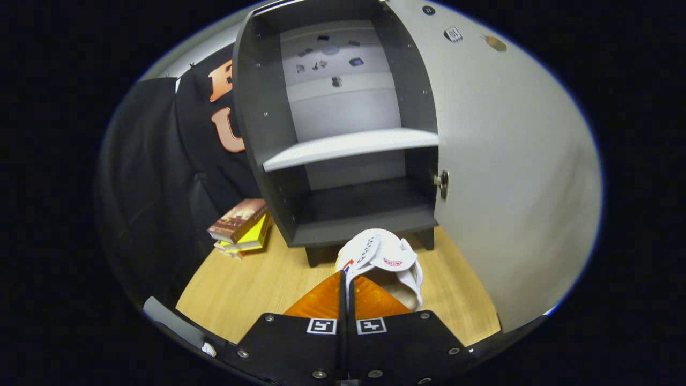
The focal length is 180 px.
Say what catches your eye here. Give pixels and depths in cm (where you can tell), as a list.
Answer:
- wooden table (252, 289): 34.0 cm
- metal hinge (442, 183): 28.8 cm
- light shelf (349, 147): 29.0 cm
- white shoe (388, 258)
- dark grey shoe cabinet (278, 177): 33.9 cm

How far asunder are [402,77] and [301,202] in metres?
0.48

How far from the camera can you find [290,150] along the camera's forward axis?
37.4 centimetres

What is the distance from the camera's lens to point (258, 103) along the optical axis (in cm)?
26.3

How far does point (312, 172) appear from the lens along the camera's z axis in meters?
0.53

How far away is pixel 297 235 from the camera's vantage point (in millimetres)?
354

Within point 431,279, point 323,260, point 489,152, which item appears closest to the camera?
point 489,152

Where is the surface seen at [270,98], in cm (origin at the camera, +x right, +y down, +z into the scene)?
(-18.2, -27.2, 31.5)

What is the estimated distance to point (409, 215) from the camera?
1.172 ft

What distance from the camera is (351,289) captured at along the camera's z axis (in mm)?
110

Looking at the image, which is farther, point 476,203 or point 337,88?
point 337,88

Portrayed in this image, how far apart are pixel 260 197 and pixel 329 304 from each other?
0.84 metres

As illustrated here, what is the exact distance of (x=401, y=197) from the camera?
1.420 feet

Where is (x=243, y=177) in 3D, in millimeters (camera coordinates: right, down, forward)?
(-515, -126, 751)

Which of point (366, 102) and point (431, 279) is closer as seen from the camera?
point (431, 279)

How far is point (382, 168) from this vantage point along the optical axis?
0.53 meters

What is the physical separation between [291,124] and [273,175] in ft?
0.81

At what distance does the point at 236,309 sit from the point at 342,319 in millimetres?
405
